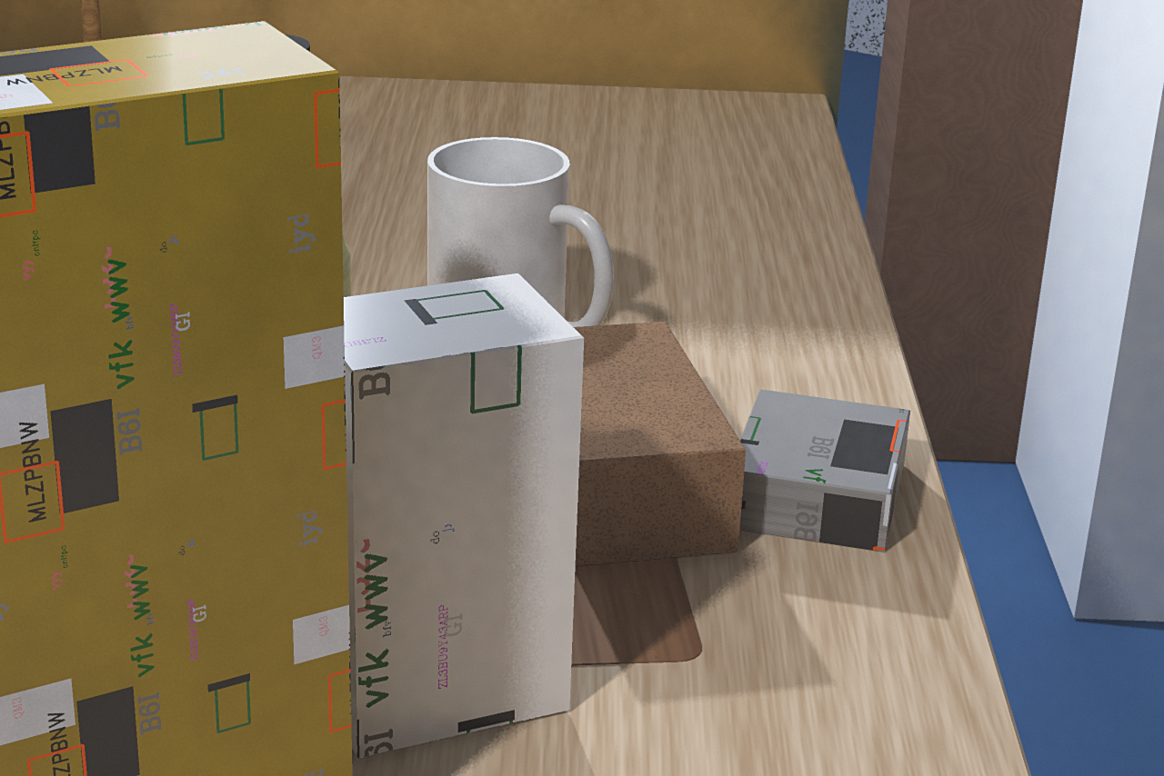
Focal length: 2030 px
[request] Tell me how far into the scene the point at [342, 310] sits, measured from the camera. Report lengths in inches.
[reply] Maybe 25.1 in.
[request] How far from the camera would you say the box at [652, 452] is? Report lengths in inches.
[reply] Roughly 35.4 in from the viewpoint.
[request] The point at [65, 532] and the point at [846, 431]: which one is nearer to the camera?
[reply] Pretty sure it's the point at [65, 532].
